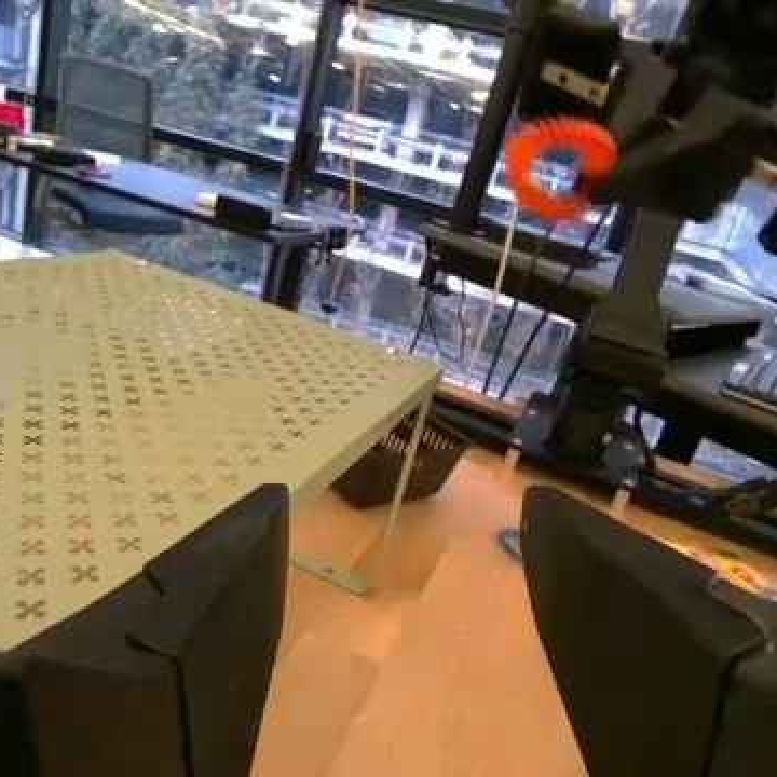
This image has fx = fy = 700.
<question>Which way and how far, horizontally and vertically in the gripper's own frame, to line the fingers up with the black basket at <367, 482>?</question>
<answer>right by 11 mm / down by 190 mm</answer>
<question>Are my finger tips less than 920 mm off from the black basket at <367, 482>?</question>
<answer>yes</answer>
